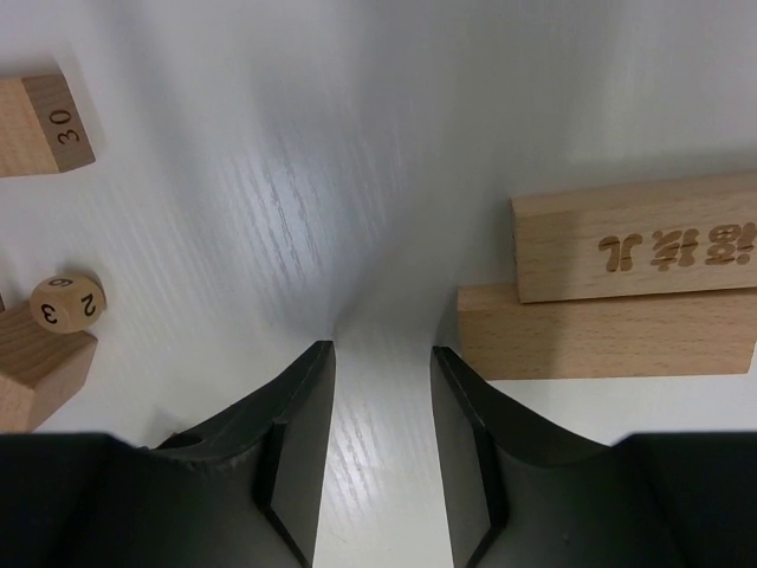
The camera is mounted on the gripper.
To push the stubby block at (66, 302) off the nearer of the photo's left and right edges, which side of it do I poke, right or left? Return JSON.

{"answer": "right"}

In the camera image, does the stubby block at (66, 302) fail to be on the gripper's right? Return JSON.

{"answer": "yes"}

